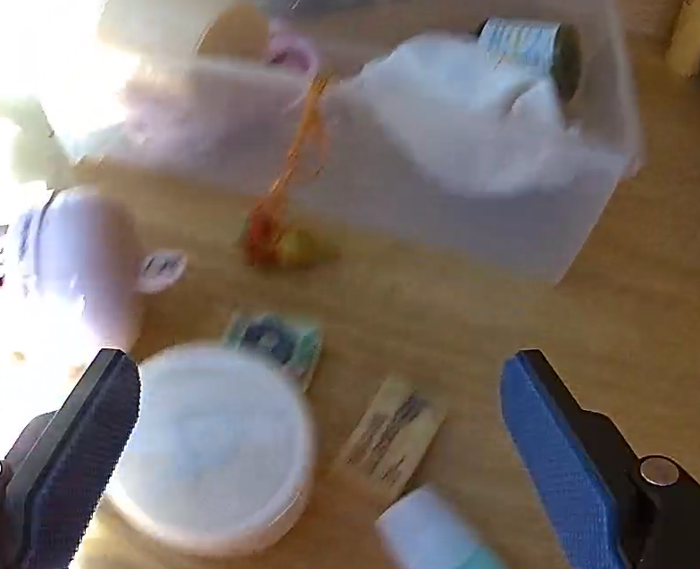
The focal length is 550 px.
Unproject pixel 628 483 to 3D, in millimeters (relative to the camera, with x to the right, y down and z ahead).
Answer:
(42, 31, 72)

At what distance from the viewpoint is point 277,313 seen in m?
0.21

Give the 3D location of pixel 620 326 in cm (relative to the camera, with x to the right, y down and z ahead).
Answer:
(11.2, 2.0, 21.0)

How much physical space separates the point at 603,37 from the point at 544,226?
11.8cm

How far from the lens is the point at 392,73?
0.21 meters

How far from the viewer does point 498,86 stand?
180 mm

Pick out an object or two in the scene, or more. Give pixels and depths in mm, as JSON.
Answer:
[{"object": "pink jar", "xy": [81, 263], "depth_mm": 156}, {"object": "white tub", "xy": [212, 448], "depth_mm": 155}]

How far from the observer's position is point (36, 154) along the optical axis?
0.28 meters

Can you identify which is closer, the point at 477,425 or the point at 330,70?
the point at 477,425

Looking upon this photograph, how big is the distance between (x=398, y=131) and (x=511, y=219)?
55mm

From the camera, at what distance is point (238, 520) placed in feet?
0.47

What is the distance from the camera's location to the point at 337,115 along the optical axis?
18.8 cm

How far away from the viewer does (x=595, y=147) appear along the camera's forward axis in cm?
16.3

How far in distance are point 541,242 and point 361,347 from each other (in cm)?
8.1

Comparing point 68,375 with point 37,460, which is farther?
point 68,375

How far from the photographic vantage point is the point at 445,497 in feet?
0.56

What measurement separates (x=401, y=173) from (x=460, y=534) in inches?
5.08

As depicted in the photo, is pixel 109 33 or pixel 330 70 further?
pixel 330 70
